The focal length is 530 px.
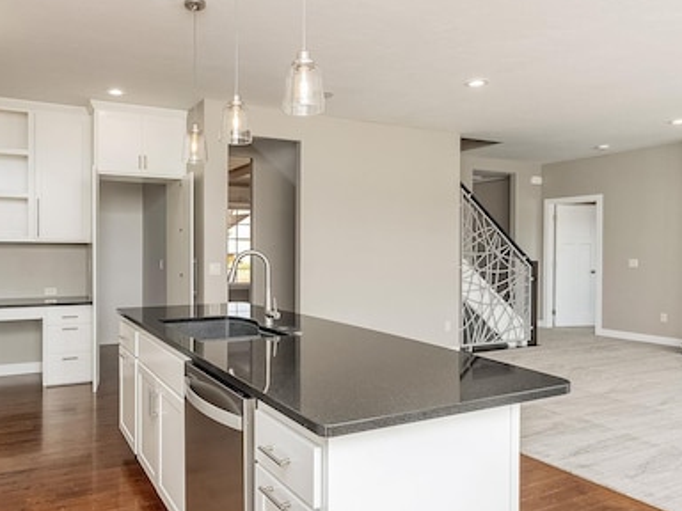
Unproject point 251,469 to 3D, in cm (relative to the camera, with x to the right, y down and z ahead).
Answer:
(-27, 64, 155)

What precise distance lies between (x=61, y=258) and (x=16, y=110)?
150cm

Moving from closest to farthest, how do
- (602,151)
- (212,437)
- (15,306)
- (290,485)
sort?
(290,485)
(212,437)
(15,306)
(602,151)

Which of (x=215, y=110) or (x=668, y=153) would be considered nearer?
(x=215, y=110)

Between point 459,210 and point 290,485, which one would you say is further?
point 459,210

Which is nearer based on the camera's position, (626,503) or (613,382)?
(626,503)

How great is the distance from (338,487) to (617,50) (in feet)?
13.0

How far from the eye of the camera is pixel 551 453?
3529mm

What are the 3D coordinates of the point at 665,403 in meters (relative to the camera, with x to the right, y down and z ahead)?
(2.60, 1.22, 4.78)

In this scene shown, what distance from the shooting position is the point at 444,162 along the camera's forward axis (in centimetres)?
659

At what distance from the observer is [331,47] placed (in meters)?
3.73

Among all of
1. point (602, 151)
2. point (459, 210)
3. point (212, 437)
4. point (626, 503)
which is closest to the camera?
point (212, 437)

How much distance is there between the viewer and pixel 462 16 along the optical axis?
3.37 m

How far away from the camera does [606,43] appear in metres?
3.94

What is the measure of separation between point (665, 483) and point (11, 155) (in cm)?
552

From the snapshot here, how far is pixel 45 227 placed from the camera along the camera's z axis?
4.72 metres

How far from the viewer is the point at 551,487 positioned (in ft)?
9.98

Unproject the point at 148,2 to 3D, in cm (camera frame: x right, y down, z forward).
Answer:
(-111, -146, 289)

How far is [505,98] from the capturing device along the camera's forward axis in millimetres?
5229

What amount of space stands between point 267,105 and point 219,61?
4.13 ft

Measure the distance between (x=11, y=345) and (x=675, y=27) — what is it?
5944 mm

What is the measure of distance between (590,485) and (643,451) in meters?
0.76

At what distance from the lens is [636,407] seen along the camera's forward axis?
464cm
